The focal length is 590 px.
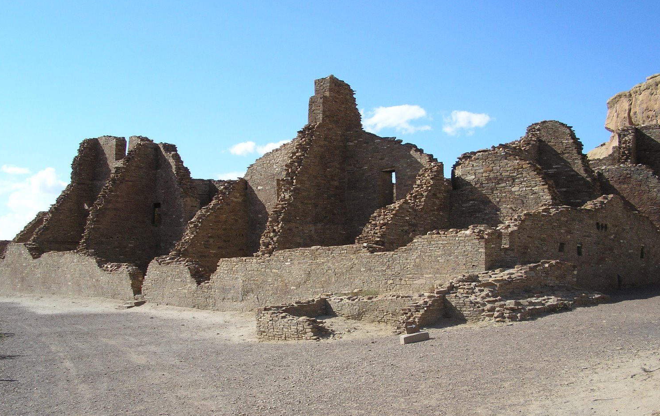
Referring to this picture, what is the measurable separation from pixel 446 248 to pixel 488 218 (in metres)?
3.92

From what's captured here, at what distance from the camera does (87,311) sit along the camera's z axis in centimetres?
1846

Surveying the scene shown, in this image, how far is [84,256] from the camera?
73.1ft

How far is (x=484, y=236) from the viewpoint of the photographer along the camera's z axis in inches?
482

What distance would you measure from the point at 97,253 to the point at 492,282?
1794 centimetres

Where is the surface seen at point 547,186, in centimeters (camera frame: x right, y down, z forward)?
(557, -56, 1525)

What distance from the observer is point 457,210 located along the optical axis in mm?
16615

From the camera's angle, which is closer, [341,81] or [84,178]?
[341,81]

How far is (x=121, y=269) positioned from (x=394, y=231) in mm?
10550

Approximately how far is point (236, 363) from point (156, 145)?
1933 centimetres

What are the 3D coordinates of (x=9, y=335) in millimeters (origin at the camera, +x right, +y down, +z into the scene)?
(-7233, 2875, 13397)

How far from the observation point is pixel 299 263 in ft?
50.4

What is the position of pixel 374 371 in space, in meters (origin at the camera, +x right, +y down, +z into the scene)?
(0.60, 2.19, 7.96)

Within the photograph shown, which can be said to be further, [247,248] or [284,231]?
[247,248]

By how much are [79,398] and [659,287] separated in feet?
47.5

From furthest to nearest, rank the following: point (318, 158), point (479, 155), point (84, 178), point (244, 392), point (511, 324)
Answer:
point (84, 178), point (318, 158), point (479, 155), point (511, 324), point (244, 392)

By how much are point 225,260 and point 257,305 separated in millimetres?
2022

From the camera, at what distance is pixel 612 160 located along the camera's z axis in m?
22.6

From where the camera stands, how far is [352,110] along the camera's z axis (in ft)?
69.2

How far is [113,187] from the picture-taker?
82.9ft

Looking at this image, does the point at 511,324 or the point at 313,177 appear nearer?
the point at 511,324

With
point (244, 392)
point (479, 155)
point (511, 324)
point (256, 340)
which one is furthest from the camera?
point (479, 155)

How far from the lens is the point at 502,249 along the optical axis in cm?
1252
